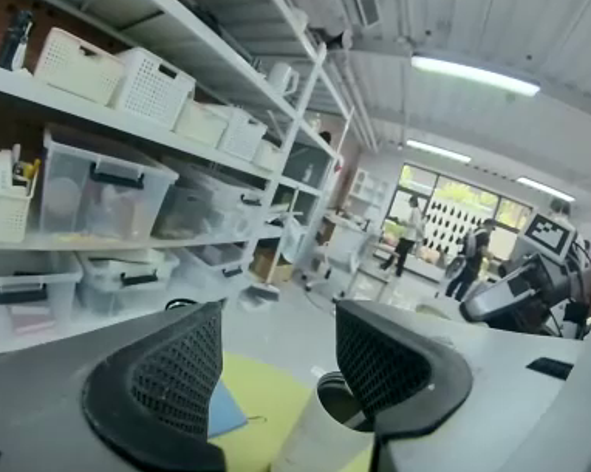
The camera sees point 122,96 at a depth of 53.2 cm.
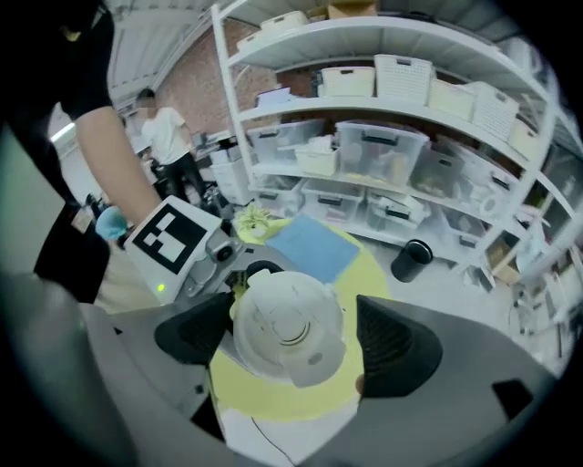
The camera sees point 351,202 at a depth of 87.4 cm.
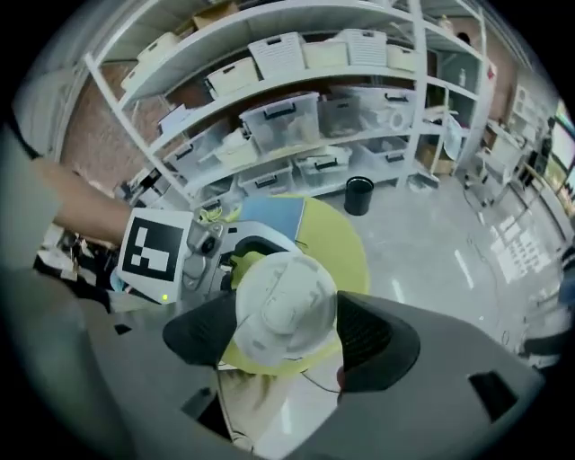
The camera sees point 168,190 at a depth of 117.1 cm.
